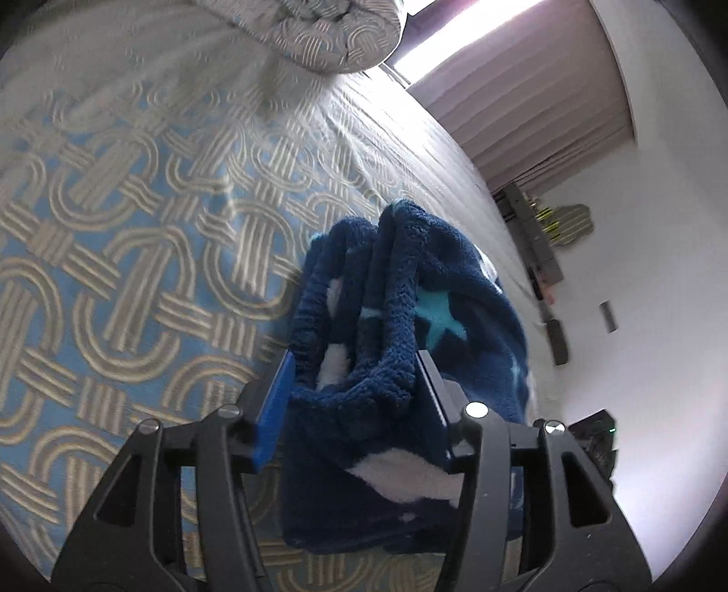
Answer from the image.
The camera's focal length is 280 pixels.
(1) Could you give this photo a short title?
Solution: Fuzzy Blue Fabric on Patterned Cloth
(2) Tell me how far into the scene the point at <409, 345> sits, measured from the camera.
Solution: 10.5 cm
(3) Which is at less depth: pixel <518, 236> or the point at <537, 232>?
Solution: the point at <537, 232>
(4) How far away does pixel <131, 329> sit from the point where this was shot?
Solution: 8.9 cm
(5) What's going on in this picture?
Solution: Black gripper fingers are positioned at a folded, fuzzy dark blue cloth item with white and teal shapes, lying on a blue and beige patterned fabric surface.
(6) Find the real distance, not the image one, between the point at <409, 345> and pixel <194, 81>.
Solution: 24.9 cm
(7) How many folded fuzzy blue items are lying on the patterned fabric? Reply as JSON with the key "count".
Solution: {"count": 1}
